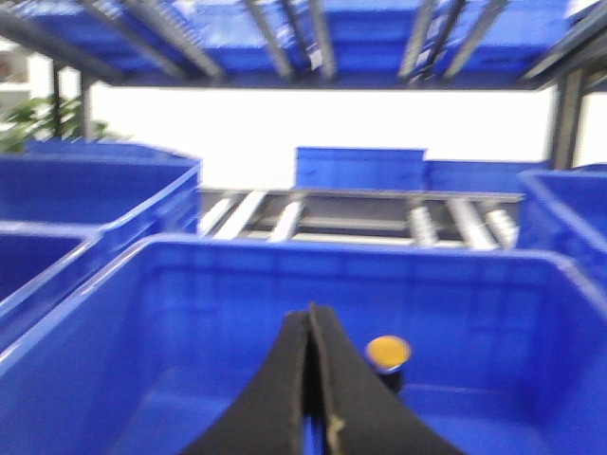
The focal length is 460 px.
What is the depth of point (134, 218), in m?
0.546
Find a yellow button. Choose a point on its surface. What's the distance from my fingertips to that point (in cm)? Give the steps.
Where the fingertips would meet: pixel (310, 343), depth ≈ 11.7 cm
Yellow button: pixel (389, 351), depth ≈ 43.3 cm
Ahead = object depth - fingertip depth = 43.3 - 11.7 = 31.6 cm
Right of the fingertips ≈ 7.5 cm
Down from the fingertips ≈ 9.2 cm
Straight-line distance = √(ahead² + right² + down²) = √(31.6² + 7.5² + 9.2²) = 33.8 cm
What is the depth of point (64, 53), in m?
1.427
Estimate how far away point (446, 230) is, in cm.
102.3
